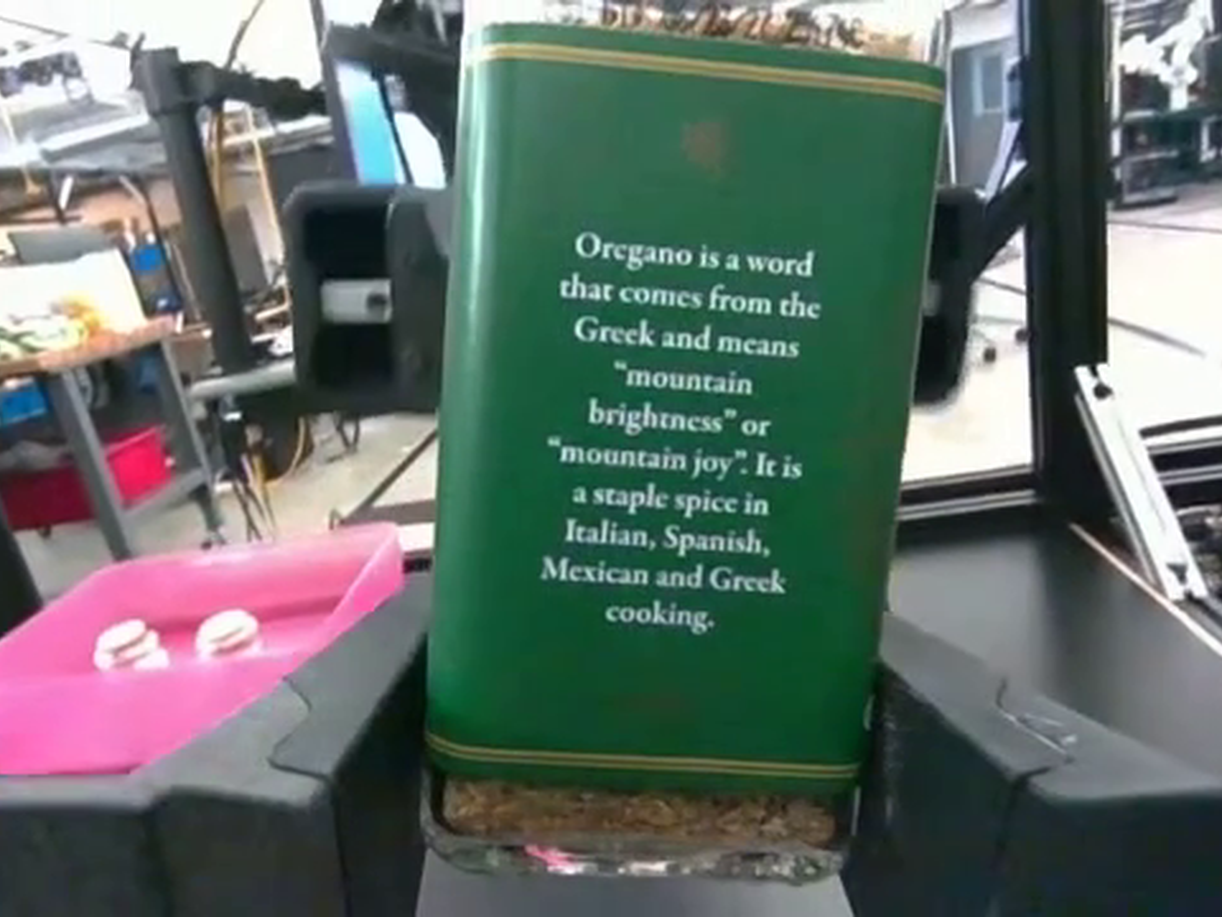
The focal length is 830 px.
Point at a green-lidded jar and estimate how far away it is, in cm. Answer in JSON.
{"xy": [698, 156], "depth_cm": 7.0}
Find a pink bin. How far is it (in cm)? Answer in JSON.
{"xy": [54, 717], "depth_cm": 48.3}
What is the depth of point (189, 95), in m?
0.985
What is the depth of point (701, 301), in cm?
7.2
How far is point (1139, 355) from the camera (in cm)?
309.2
